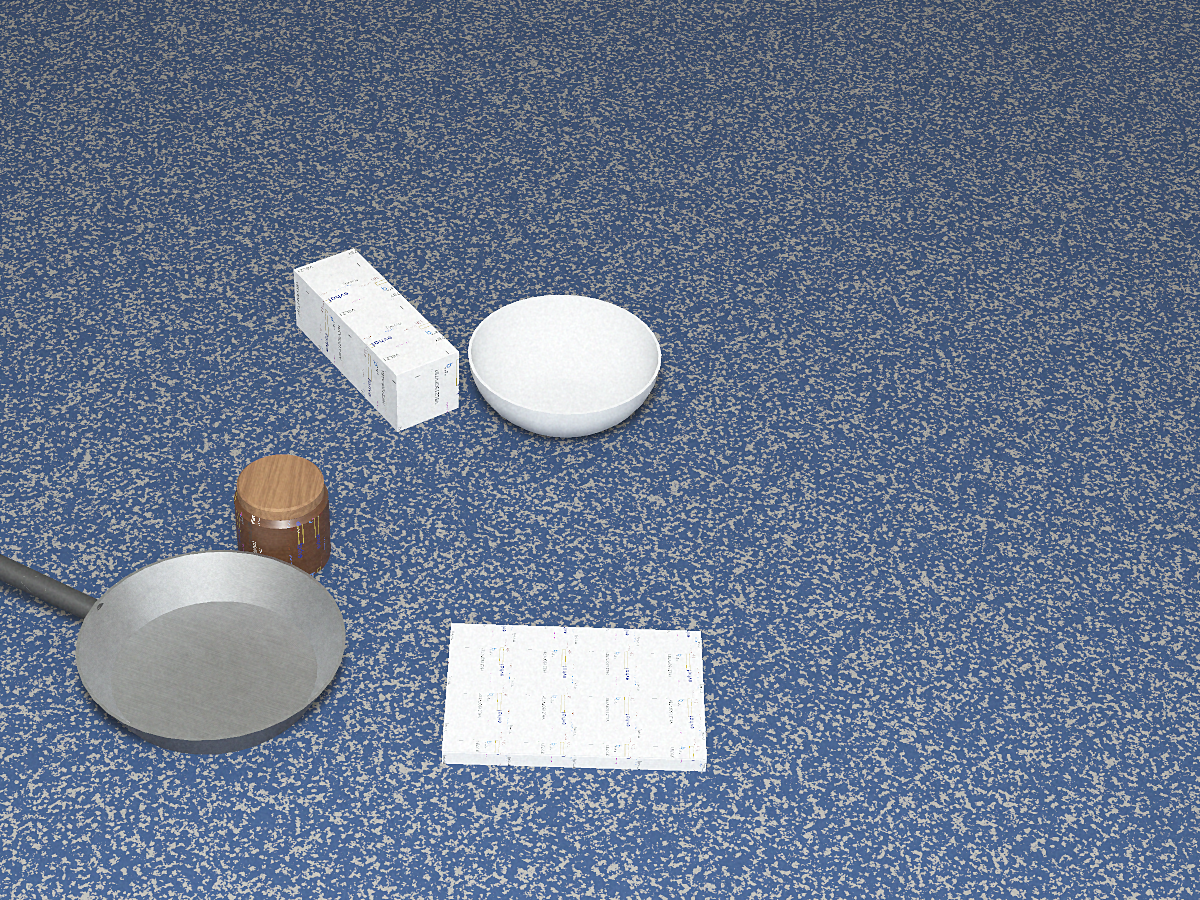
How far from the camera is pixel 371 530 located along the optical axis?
88.06 inches

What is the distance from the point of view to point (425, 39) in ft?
9.679

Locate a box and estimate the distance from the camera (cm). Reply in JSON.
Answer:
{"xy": [377, 339], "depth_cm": 234.5}

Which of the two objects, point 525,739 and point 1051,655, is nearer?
point 525,739

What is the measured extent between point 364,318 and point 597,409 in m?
0.260

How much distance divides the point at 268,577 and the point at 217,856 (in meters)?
0.311

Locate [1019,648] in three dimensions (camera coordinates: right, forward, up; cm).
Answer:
(39.5, 215.1, -18.7)

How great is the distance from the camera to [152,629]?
2115 millimetres

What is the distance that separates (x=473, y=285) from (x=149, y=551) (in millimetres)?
536

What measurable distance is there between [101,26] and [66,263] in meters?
0.519

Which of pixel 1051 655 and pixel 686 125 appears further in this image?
pixel 686 125

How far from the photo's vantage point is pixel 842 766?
2.029 m

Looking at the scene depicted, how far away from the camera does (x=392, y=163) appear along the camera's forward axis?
2.728m

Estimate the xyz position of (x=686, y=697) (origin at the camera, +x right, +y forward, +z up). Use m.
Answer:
(0.078, 2.063, -0.224)

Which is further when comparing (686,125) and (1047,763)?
(686,125)

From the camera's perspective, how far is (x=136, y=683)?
206.3cm

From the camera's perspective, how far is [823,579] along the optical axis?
221.1cm

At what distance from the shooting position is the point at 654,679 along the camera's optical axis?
2.078m

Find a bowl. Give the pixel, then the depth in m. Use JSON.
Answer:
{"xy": [564, 364], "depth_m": 2.434}
